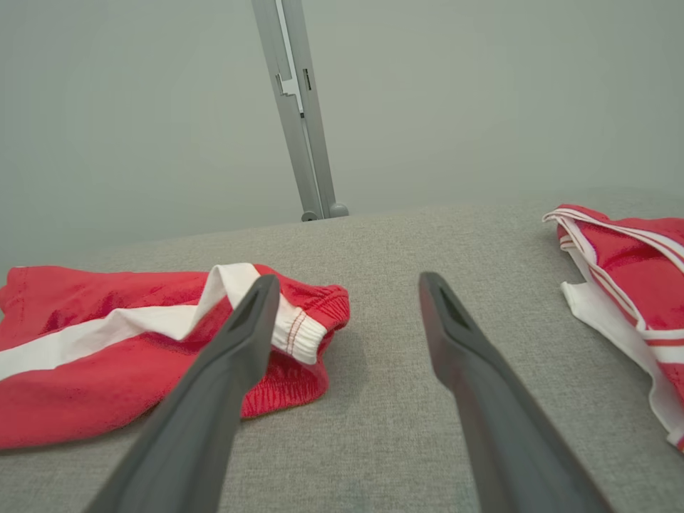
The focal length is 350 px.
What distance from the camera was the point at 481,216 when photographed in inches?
13.96

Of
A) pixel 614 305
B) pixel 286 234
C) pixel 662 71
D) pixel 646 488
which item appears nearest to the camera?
pixel 646 488

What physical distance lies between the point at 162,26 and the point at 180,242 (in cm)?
38.2

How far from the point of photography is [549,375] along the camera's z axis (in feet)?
0.648

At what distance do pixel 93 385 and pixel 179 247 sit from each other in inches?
8.75

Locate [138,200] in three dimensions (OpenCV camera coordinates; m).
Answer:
(-0.409, -0.112, 0.697)

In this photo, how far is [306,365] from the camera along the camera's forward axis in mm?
185

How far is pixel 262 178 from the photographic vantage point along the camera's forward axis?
670 millimetres

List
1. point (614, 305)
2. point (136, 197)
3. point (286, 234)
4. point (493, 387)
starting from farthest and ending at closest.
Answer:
point (136, 197) → point (286, 234) → point (614, 305) → point (493, 387)

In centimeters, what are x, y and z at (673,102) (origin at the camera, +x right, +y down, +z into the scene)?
(54.5, -25.3, 56.3)

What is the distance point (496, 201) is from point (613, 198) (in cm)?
12.0

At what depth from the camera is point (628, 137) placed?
0.600m

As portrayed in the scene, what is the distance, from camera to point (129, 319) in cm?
23.0

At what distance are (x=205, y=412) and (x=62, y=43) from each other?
750 millimetres

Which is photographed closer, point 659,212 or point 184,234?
point 659,212

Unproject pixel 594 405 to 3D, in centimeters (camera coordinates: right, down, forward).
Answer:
(13.1, 7.7, 18.2)

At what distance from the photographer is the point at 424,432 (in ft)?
0.596

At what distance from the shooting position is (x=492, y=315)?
0.239 meters

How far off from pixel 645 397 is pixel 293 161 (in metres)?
0.588

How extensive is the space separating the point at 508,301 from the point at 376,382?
112 mm

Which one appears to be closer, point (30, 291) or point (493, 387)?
point (493, 387)

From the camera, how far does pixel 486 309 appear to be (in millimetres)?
244

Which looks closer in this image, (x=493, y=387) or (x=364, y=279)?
(x=493, y=387)
